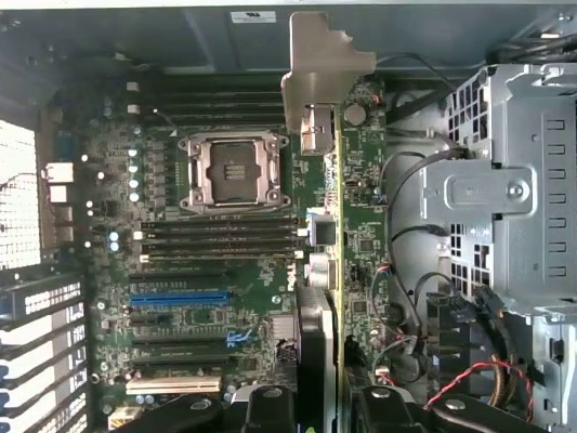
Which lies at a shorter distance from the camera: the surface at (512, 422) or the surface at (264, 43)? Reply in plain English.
The surface at (512, 422) sits closer.
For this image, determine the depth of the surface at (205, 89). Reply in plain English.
It's roughly 40.2 centimetres from the lens.
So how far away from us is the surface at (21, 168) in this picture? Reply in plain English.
Its depth is about 34.5 centimetres.
